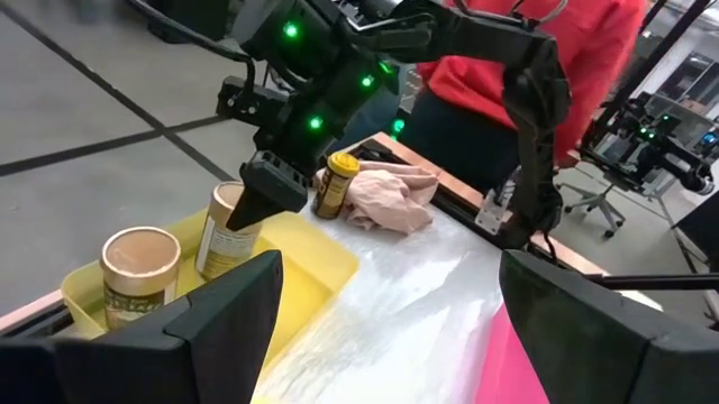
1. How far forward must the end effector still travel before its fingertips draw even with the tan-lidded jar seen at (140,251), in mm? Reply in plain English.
181 millimeters or so.
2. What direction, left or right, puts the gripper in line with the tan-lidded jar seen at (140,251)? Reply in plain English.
The answer is left.
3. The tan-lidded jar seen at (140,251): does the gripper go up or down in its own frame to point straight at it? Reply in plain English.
Move down.
